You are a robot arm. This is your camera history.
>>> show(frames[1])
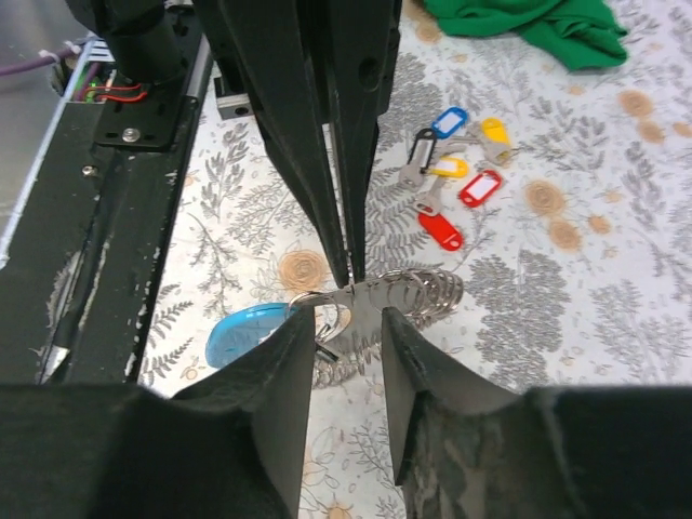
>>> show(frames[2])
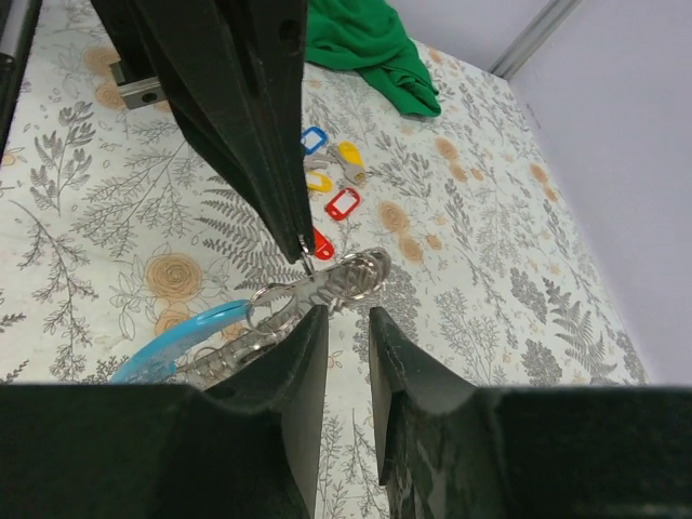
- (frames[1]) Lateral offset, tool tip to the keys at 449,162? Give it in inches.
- Right: 3.7 in.
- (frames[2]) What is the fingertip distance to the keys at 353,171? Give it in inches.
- 13.0 in.
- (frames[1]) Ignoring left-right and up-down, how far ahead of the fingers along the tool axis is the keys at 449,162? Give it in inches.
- 10.0 in.
